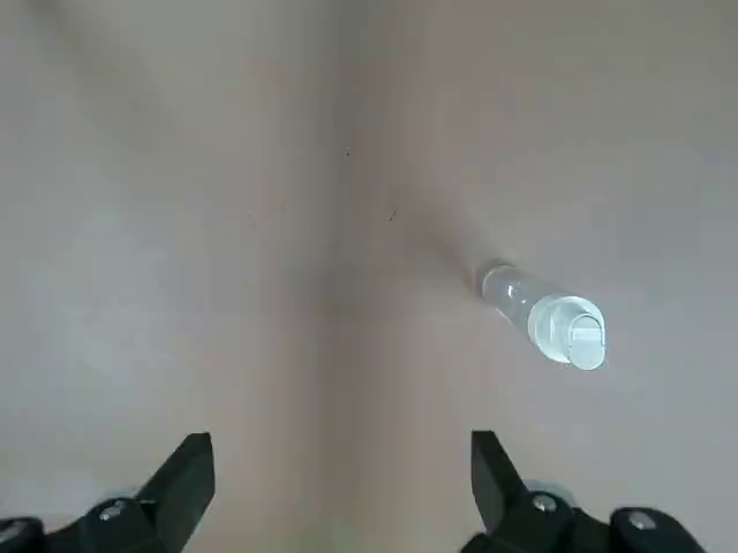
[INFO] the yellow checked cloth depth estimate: not in the image
[INFO] can see the condiment bottle: YES
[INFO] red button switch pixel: not in the image
